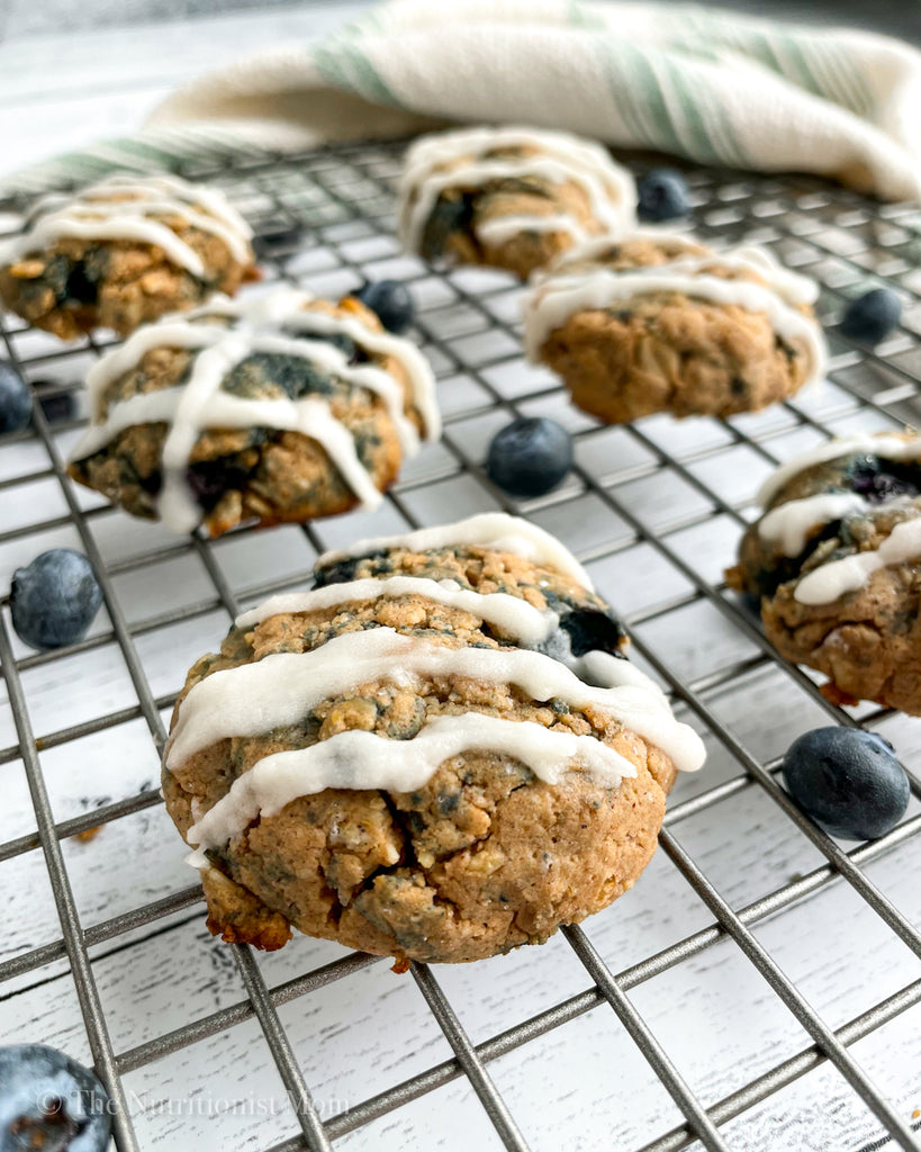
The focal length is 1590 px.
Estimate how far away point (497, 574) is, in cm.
19.8
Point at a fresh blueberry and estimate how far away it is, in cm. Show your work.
Pixel: (847, 781)
Edge pixels: (791, 745), (902, 817)
Span in pixels = sqrt((902 - 791)^2 + (817 - 745)^2) = 132 px
Physical span: about 1.6 cm
Depth = focal length * physical span / span in pixels = 1590 * 1.6 / 132 = 19.3 cm
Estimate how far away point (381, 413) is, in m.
0.241
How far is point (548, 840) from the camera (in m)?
0.173
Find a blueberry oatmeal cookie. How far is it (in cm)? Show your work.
Pixel: (422, 753)
Edge pixels: (168, 808), (661, 692)
Span in pixels = sqrt((661 - 168)^2 + (808 - 692)^2) = 506 px
Physical span: about 5.6 cm
Depth = focal length * physical span / span in pixels = 1590 * 5.6 / 506 = 17.6 cm
